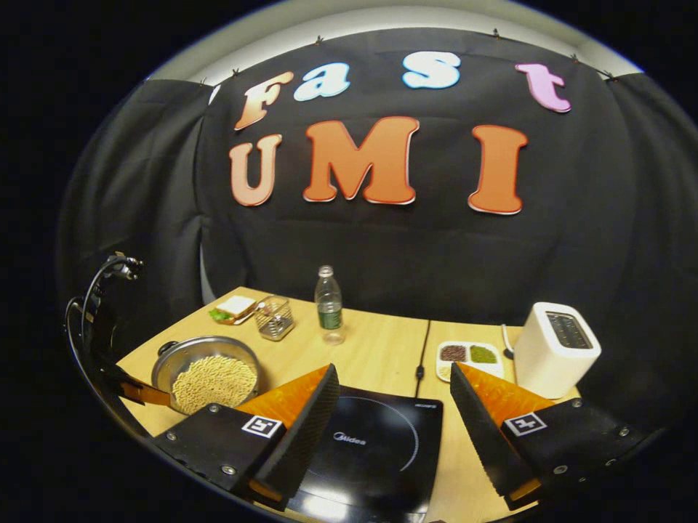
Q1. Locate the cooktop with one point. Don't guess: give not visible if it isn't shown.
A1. (371, 439)

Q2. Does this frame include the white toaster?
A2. yes

